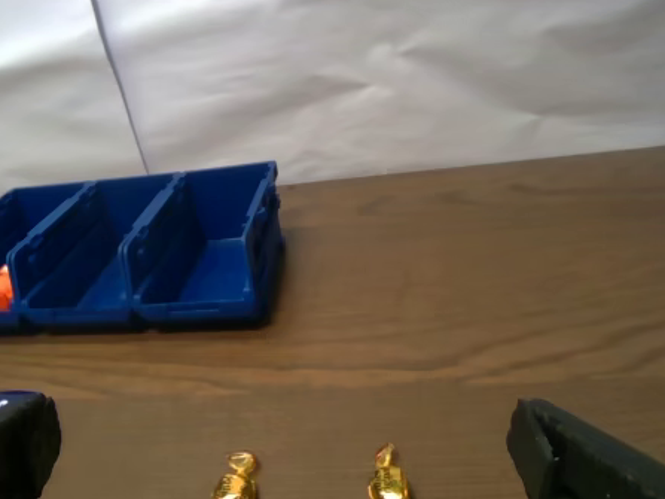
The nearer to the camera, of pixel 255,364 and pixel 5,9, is pixel 255,364.
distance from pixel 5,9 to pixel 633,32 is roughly 67.3 centimetres
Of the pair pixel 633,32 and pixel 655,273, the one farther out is pixel 633,32.
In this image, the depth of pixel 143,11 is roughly 50.8 centimetres.
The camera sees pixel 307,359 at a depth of 34.9 centimetres.
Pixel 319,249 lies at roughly 47.9 centimetres from the camera.
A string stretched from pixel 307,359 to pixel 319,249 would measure 15.2 centimetres.
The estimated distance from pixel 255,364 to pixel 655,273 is 31.3 centimetres.
